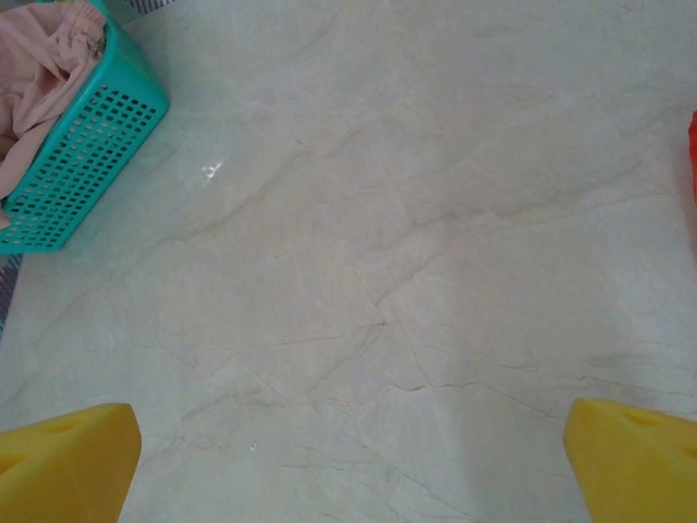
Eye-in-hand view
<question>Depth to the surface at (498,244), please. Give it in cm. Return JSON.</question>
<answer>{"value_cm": 30.0}</answer>
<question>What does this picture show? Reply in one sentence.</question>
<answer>A teal plastic basket holding pink fabric sits on a pale marble-patterned surface, with two yellow gripper fingers at the bottom corners and a bit of something red at the right edge.</answer>
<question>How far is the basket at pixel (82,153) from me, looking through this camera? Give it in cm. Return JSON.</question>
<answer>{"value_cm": 50.1}</answer>
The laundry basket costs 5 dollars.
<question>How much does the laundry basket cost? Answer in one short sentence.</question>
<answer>The laundry basket costs 5 dollars.</answer>
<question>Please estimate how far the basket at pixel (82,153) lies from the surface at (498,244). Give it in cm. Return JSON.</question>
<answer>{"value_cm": 47.7}</answer>
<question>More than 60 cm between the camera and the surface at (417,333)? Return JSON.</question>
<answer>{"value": false}</answer>
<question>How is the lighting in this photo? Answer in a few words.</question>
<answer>Dim, with soft shadows.</answer>
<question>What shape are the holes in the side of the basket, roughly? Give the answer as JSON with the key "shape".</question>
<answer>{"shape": "rectangular"}</answer>
